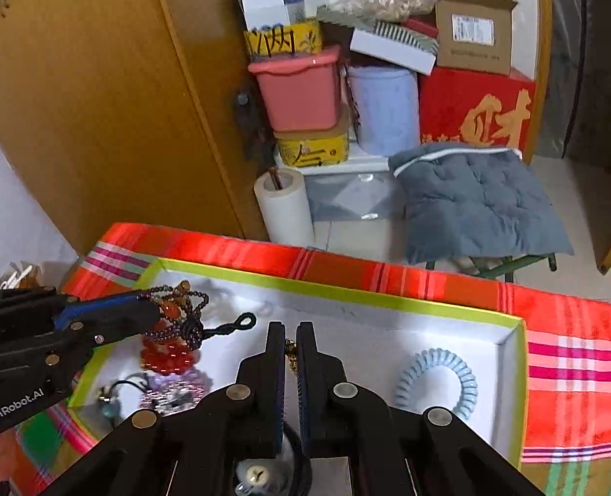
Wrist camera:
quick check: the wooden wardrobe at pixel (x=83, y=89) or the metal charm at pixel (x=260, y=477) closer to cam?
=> The metal charm is closer.
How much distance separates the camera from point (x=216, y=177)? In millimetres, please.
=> The camera is 633mm from point (x=216, y=177).
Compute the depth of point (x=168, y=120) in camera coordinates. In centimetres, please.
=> Close to 52.7cm.
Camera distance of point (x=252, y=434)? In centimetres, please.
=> The camera is 6.5cm from point (x=252, y=434).
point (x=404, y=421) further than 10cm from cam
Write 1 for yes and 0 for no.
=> 0
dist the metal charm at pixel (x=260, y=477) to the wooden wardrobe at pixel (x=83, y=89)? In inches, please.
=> About 28.9in apart.
